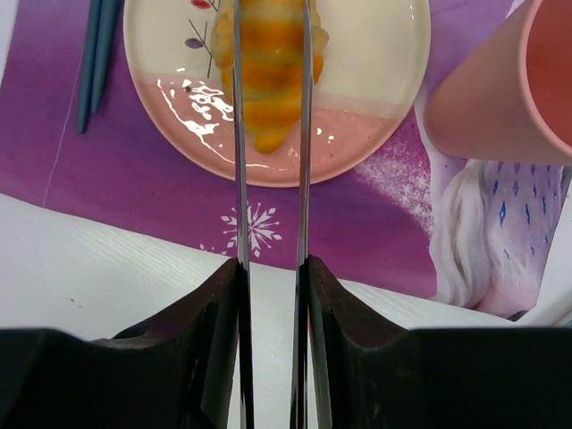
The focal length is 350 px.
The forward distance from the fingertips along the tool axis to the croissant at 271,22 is 0.105 m.
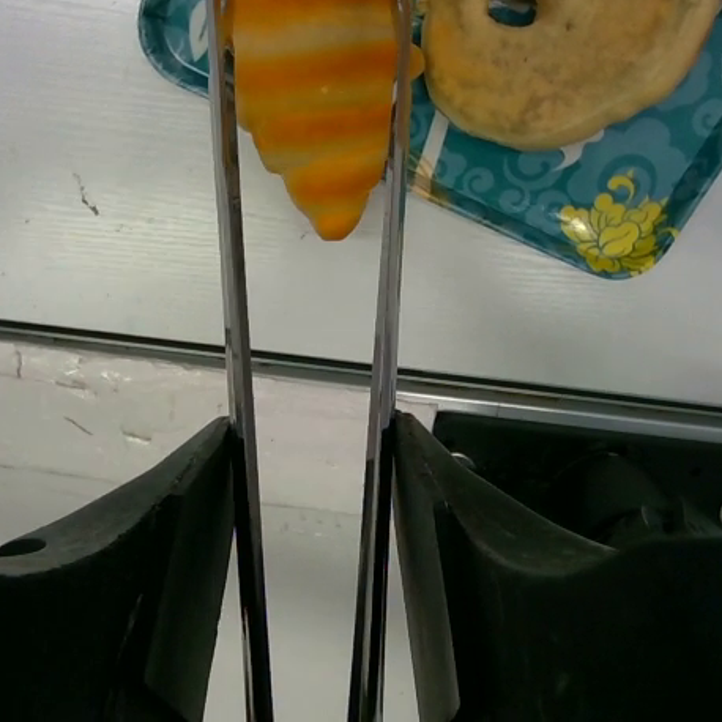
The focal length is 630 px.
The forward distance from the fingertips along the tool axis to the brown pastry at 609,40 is 0.153 m.
